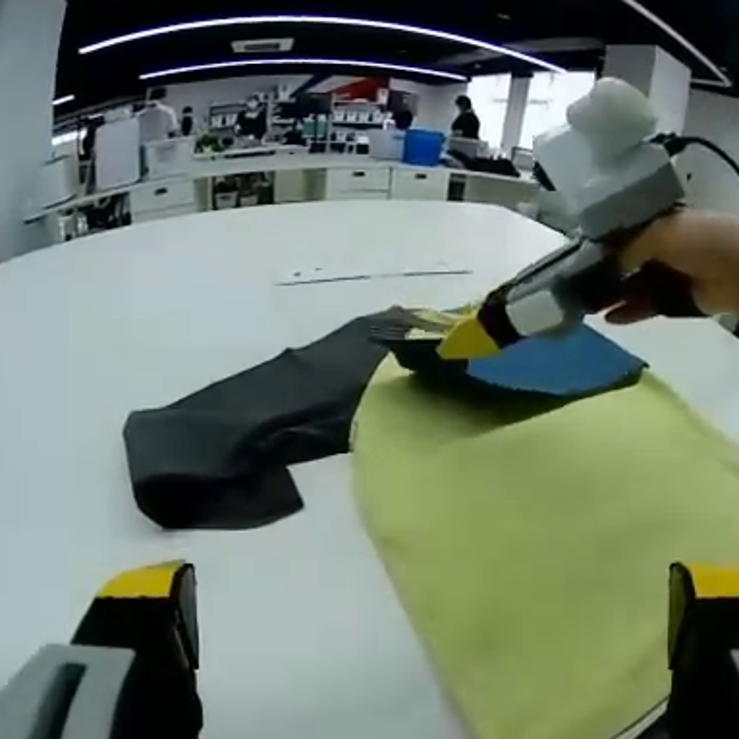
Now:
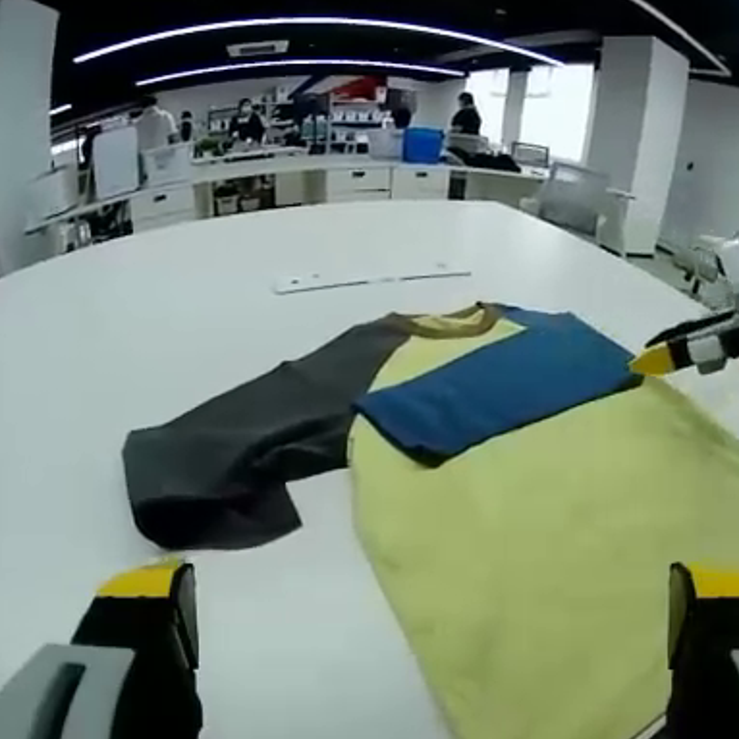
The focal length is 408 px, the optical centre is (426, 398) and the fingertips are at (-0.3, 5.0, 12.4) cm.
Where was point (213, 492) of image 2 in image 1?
[214, 472]
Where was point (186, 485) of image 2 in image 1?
[188, 465]
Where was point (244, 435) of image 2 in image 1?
[246, 418]
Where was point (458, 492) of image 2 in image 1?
[459, 479]
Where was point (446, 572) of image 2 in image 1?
[449, 555]
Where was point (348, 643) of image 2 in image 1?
[351, 623]
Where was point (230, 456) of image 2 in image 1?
[232, 437]
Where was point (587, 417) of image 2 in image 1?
[585, 412]
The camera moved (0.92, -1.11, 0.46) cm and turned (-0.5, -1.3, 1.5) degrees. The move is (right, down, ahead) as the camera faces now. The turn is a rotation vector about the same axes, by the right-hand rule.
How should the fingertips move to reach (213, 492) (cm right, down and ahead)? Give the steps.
Same point in image 1: (214, 472)
Lens distortion: too large to triangulate
Depth by eye ≈ 22.3 cm
Right of the camera ≈ -13.2 cm
Down from the camera ≈ 5.9 cm
Offset = (right, down, depth) - fingertips = (-13.2, 5.9, 22.3) - (-0.3, 5.0, 12.4) = (-12.9, 0.9, 9.9) cm
If I closed now, would that point be between the fingertips? no
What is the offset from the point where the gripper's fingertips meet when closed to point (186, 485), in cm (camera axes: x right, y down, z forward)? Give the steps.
Same point in image 1: (188, 465)
Lens distortion: too large to triangulate
Depth by eye ≈ 21.9 cm
Right of the camera ≈ -15.0 cm
Down from the camera ≈ 5.5 cm
Offset = (right, down, depth) - fingertips = (-15.0, 5.5, 21.9) - (-0.3, 5.0, 12.4) = (-14.7, 0.5, 9.5) cm
If I closed now, would that point be between the fingertips? no
